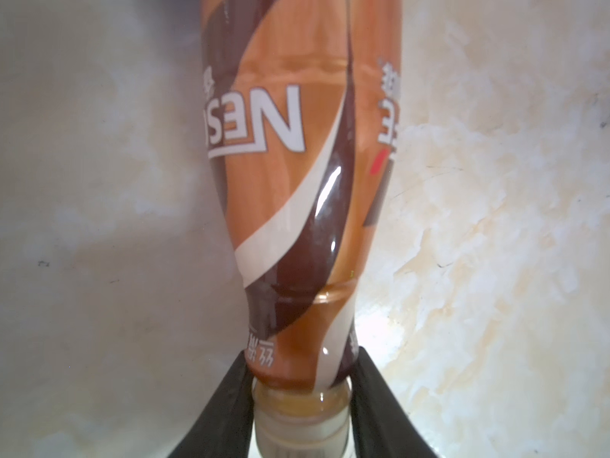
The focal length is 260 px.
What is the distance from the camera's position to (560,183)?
14.8 centimetres

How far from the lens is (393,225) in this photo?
12.2 cm

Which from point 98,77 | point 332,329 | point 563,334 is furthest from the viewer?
point 563,334

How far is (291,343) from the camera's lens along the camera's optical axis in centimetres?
6.9

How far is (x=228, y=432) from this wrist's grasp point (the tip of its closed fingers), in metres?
0.037

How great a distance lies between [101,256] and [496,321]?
18.6cm

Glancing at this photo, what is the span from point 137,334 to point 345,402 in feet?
0.259

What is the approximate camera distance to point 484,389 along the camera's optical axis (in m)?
0.138

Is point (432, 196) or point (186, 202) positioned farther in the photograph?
point (432, 196)

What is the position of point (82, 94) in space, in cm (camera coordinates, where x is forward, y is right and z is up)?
(9.0, -8.2, 4.6)

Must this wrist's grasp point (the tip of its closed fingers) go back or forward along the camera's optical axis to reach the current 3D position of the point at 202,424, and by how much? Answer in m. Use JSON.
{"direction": "back", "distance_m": 0.035}

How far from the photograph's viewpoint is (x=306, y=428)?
2.91 inches

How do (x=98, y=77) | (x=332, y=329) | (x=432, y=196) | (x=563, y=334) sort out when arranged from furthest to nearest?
1. (x=563, y=334)
2. (x=432, y=196)
3. (x=98, y=77)
4. (x=332, y=329)

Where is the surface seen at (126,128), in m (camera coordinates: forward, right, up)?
(0.094, -0.068, 0.036)

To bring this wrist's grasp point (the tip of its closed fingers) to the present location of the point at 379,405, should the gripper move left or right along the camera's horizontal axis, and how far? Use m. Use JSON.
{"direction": "right", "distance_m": 0.022}

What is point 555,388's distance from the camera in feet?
0.492

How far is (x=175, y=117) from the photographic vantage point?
0.098m

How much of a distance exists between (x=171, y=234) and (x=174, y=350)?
4.2 cm

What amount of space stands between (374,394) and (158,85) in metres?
0.123

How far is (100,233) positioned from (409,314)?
0.444 ft

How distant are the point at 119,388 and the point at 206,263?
52 millimetres

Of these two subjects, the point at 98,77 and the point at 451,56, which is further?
the point at 451,56

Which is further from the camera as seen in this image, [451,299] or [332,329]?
[451,299]

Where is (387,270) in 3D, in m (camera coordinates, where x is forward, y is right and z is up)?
(0.122, 0.039, -0.018)

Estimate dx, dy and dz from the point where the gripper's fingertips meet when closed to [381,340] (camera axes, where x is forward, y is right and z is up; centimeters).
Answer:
(2.6, 3.8, -0.2)

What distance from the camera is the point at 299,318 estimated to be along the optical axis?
0.068m

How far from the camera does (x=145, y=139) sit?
0.314 feet
